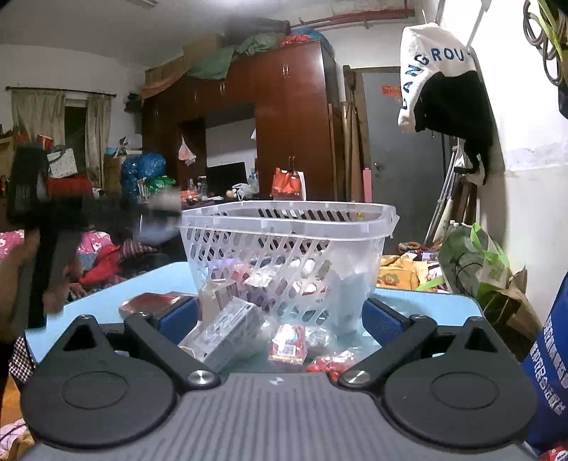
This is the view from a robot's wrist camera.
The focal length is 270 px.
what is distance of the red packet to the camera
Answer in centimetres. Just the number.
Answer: 17.7
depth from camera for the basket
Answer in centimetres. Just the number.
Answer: 26.6
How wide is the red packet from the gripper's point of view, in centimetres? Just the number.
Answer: 2.5
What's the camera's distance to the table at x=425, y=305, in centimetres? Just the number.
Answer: 31.8
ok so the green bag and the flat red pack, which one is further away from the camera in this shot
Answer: green bag
